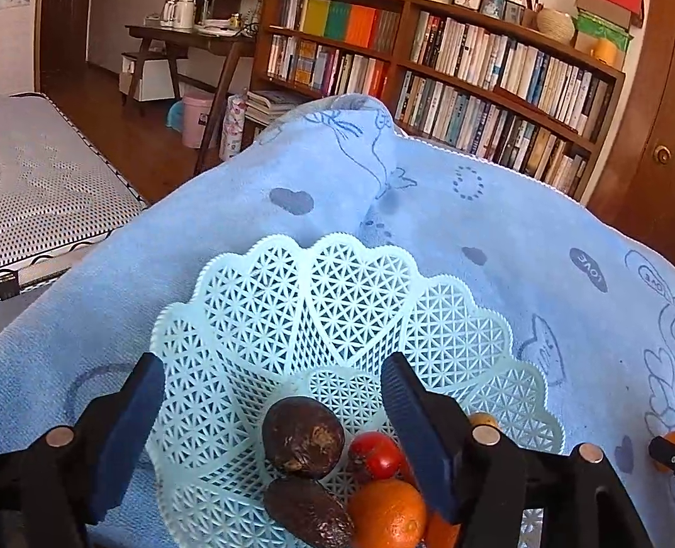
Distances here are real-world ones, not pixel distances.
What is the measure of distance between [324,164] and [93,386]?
0.829ft

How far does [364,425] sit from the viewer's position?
0.204m

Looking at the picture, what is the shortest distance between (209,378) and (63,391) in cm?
6.8

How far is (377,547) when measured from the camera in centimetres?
13.2

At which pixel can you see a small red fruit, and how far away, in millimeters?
(376, 454), 166 millimeters

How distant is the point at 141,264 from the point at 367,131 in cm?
28.0

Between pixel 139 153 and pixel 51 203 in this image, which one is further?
pixel 139 153

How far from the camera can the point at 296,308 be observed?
222mm

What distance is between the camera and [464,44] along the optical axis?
1.187 metres

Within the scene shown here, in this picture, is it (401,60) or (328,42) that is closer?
(401,60)

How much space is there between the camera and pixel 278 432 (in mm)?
156

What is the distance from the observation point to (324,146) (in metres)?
0.340

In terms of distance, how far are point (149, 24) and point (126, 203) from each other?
2185 millimetres

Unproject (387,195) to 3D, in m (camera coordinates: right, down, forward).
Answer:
(0.056, -0.084, 0.413)

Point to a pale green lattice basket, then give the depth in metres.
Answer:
(337, 302), 0.237 metres

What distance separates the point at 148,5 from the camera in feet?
8.559

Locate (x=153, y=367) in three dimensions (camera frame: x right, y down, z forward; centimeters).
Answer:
(-5.0, 2.7, 9.6)

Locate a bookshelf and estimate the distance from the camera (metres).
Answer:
[438,57], 1.271 metres

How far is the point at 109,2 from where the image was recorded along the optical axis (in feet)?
10.054

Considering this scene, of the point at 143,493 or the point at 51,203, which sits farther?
the point at 51,203
